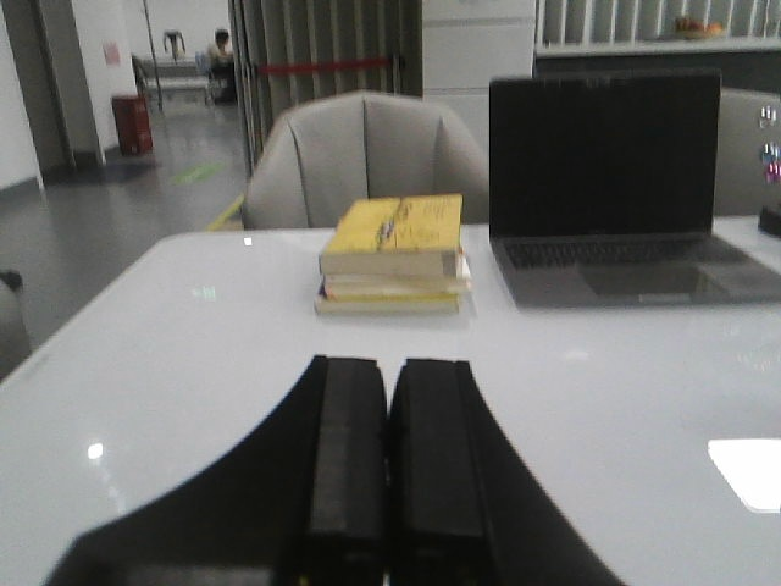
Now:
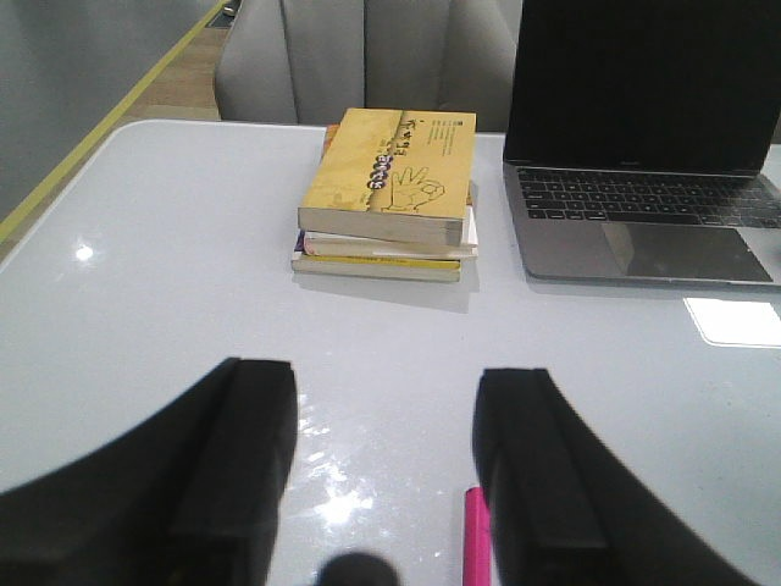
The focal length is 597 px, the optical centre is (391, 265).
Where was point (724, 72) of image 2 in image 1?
[660, 150]
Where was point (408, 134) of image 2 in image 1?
[406, 209]
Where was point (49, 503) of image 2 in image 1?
on the gripper
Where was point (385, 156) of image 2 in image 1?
[388, 222]
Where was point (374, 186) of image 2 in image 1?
[380, 239]
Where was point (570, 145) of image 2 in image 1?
[544, 219]
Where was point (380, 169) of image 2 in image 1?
[385, 229]
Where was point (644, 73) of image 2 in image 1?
[595, 156]
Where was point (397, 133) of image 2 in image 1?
[397, 209]
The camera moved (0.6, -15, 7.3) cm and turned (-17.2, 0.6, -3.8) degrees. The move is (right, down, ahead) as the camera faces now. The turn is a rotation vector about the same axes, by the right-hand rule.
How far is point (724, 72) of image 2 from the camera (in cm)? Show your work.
Same point in image 1: (660, 150)
Lens distortion: small
Corrected for the turn = (660, 150) rotated by (17.2, -0.6, 3.8) degrees = (695, -32)
Parallax in y = -32 - 72 = -104 px
Pixels from centre = -32 - 265 = -297 px
Depth = (focal length · move down - pixels from centre · move ahead) / parallax = (597 · (-15) - (-297) · 7.3) / (-104) = (-8955 - (-2168.1)) / (-104) = -6786.9 / (-104) = 65.3 cm
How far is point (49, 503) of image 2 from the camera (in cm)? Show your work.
Same point in image 1: it moves with the camera, so can't triangulate
Estimated depth ≈ 6.7 cm
